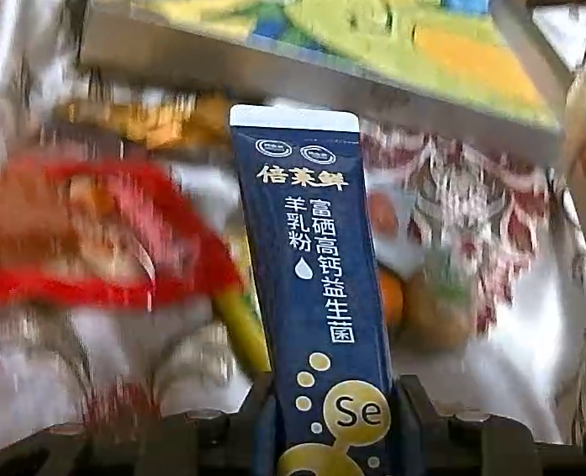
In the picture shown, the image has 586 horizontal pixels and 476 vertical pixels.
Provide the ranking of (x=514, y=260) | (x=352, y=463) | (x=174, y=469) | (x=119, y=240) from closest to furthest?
(x=174, y=469)
(x=352, y=463)
(x=119, y=240)
(x=514, y=260)

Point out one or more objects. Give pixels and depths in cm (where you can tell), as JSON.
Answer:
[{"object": "yellow packet", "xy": [240, 325], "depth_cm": 25.1}, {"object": "red packet", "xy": [55, 240], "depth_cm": 20.8}, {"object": "small orange fruit", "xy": [393, 299]}, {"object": "dark blue sachet", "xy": [311, 274], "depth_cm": 15.8}]

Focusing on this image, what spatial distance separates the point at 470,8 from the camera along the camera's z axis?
1.774ft

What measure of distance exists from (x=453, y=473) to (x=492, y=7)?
54.8 cm

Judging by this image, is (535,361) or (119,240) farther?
(535,361)

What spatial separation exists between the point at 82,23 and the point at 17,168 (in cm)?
11.4

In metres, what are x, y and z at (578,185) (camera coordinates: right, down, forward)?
(0.101, -0.019, 0.208)

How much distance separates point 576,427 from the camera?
0.918 feet

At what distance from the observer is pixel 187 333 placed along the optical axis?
244mm

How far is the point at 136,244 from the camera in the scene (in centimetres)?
23.1

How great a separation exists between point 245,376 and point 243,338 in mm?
15

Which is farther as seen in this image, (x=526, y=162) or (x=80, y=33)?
(x=526, y=162)

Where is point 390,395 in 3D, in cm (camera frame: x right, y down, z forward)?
(2.2, 3.6, 14.0)

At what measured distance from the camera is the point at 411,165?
0.35m

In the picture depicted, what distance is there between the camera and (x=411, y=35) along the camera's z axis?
458 millimetres

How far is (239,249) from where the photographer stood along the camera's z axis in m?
0.27

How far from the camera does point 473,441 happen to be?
0.341ft

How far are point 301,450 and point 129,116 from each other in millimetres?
196
